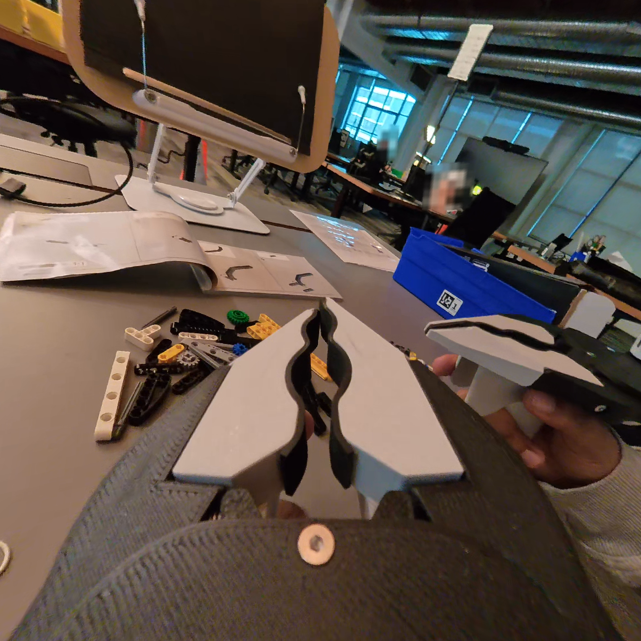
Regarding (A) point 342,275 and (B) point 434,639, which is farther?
(A) point 342,275

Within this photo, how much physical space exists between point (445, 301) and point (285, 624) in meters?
0.55

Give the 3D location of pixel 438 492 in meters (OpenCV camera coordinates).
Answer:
(0.024, 0.035, 0.060)

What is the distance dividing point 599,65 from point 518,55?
108.4 cm

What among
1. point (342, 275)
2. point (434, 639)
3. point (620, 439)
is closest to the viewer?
point (434, 639)

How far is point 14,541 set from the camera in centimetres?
12.3

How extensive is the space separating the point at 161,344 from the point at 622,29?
5407 millimetres

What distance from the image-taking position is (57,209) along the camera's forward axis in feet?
1.19

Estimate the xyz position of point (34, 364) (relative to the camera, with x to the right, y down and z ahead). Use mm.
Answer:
(-178, 28, 192)

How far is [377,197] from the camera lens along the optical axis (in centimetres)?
250.0

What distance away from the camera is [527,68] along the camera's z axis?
4547mm

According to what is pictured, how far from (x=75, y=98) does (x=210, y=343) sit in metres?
2.59

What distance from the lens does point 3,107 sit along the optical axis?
1730 millimetres

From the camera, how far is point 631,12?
3.50m

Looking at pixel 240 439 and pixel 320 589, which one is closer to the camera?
pixel 320 589

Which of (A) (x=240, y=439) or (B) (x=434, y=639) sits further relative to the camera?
(A) (x=240, y=439)

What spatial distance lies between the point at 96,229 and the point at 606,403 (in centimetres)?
43.4

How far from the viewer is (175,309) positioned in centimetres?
28.1

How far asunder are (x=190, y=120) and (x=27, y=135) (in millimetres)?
3309

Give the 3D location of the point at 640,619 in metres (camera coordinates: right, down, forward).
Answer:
(0.228, 0.213, 0.207)

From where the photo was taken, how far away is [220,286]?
345 millimetres

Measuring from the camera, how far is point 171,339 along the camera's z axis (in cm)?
25.4

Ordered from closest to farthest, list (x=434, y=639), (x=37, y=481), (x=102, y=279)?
(x=434, y=639)
(x=37, y=481)
(x=102, y=279)
